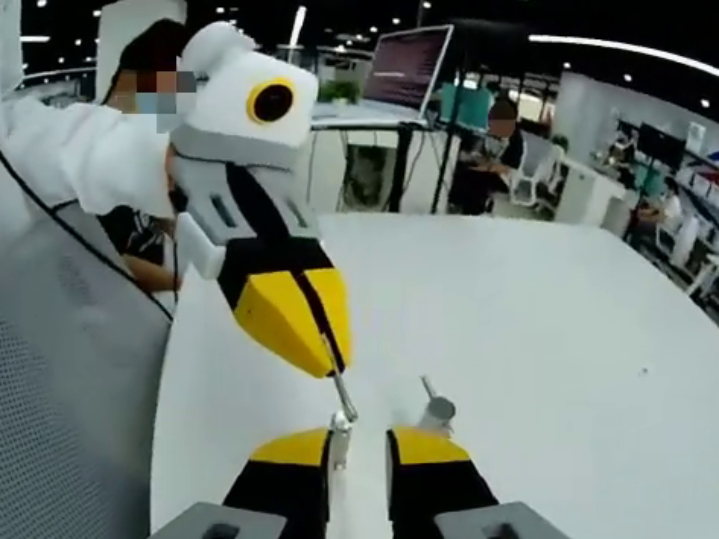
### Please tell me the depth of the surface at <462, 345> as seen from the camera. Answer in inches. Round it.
I'd estimate 13in.

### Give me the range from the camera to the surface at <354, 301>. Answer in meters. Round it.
Somewhere near 0.38m.

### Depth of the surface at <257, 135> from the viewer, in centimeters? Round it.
Maybe 16cm.

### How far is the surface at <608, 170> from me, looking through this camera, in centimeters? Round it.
Depth: 328cm.

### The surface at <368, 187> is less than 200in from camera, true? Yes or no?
yes

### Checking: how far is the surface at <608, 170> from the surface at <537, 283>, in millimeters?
Just about 4413mm.

